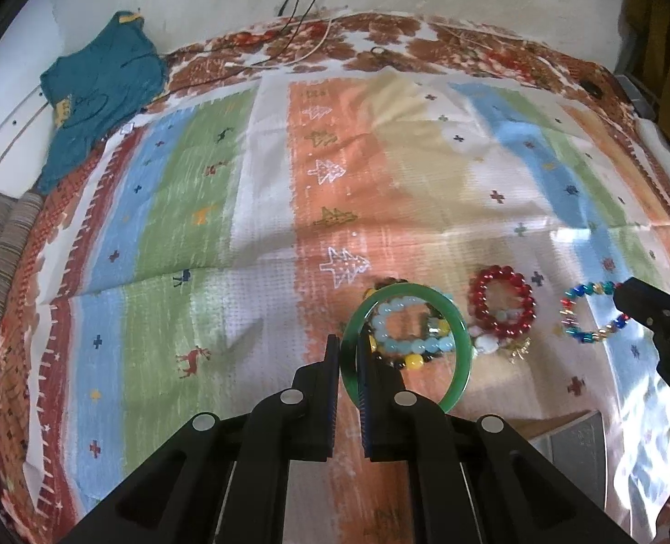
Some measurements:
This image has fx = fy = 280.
I need the depth offset of pixel (565, 151) relative to pixel (286, 204), please. (in m) No need to be exact. Reply in plain English. Answer: Relative to pixel (286, 204), pixel (565, 151) is further back by 0.05m.
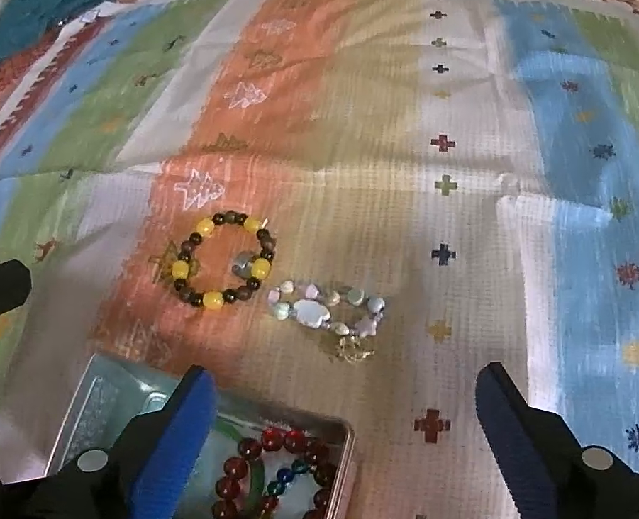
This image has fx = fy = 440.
I need the depth offset of pixel (6, 395) relative to pixel (262, 476), please. (in m) No need to be exact. Reply in plain English. Answer: Relative to pixel (262, 476), pixel (6, 395) is further back by 0.03m.
